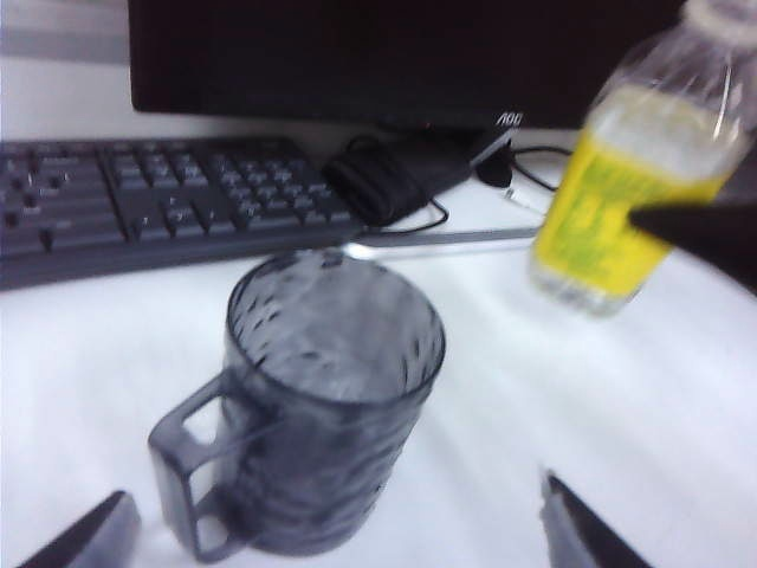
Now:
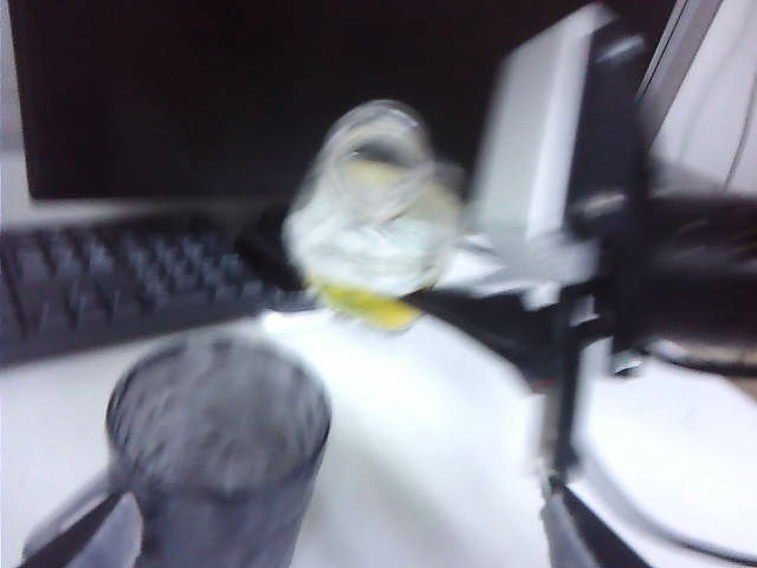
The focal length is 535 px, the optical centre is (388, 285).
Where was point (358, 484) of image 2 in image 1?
[443, 421]
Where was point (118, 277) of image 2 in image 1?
[212, 196]
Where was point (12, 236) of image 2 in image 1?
[109, 149]
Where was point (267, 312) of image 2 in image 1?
[351, 244]
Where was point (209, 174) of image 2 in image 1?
[307, 94]
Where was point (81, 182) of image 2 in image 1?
[182, 94]
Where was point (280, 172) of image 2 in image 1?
[377, 97]
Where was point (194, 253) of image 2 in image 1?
[283, 179]
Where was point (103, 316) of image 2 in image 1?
[198, 232]
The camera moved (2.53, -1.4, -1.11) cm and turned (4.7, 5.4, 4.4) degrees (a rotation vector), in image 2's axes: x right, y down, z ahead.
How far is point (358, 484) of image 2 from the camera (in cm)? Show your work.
Match in image 1: (443, 421)
Lens distortion: small
Corrected for the turn = (443, 421) rotated by (-4.7, -5.4, -4.4) degrees = (405, 465)
Shift in x = 405 − 358 = 47 px
Pixels from centre = 405 − 388 = 17 px
Depth = (focal length × move right − pixels from centre × move ahead) / shift = (535 × 2.53 − 17 × (-1.11)) / 47 = (1353.55 − (-18.87)) / 47 = 1372.42 / 47 = 29.2 cm
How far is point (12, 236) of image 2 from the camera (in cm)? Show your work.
Match in image 1: (109, 149)
Lens distortion: small
Corrected for the turn = (109, 149) rotated by (-4.7, -5.4, -4.4) degrees = (38, 213)
Shift in x = 38 − 12 = 26 px
Pixels from centre = 38 − 388 = -350 px
Depth = (focal length × move right − pixels from centre × move ahead) / shift = (535 × 2.53 − (-350) × (-1.11)) / 26 = (1353.55 − 388.5) / 26 = 965.05 / 26 = 37.1 cm
